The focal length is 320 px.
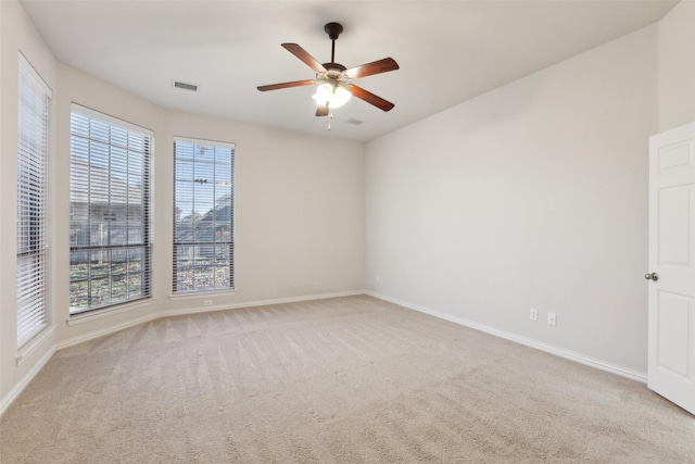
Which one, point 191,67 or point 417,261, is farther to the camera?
point 417,261

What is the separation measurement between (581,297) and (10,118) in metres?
5.11

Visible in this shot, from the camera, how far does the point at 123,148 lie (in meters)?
4.16

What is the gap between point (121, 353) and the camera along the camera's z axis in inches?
130

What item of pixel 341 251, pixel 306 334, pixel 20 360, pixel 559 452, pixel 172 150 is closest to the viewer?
pixel 559 452

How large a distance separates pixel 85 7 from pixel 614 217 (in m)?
4.80

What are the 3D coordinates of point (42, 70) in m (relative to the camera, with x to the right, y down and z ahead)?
(-2.86, -1.52, 3.03)

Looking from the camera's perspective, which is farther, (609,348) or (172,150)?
(172,150)

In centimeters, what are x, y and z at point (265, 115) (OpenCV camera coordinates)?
(-125, -177, 492)

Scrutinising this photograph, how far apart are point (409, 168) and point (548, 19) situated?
2.89 m

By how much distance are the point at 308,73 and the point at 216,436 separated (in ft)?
11.2

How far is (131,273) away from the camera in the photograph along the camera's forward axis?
4328 millimetres

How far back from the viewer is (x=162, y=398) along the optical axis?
2449mm

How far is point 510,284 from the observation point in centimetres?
380

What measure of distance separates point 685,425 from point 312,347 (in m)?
2.98

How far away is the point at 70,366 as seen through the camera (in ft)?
9.84

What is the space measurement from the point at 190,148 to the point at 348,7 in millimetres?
3490

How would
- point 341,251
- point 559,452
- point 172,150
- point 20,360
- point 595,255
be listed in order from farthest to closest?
point 341,251, point 172,150, point 595,255, point 20,360, point 559,452

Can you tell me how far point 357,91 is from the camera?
2828 mm

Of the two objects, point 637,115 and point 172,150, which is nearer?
point 637,115

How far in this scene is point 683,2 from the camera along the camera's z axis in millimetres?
2418

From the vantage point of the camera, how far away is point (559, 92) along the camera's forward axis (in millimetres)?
3316

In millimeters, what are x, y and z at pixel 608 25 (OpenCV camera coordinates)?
(2190, -1730, 2705)
